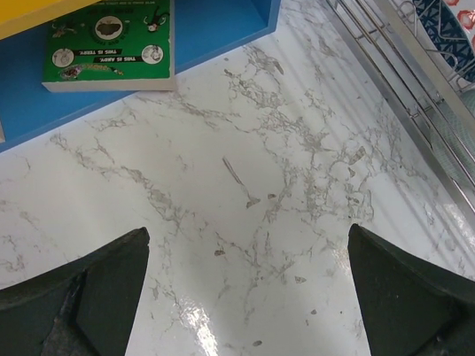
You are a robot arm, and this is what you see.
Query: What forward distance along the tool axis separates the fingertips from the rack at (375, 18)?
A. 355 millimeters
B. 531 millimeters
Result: A
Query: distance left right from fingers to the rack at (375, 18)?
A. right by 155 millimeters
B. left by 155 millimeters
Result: A
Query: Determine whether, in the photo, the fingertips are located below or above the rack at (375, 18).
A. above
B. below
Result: B
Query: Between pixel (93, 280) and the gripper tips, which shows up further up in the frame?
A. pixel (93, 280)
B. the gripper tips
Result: B
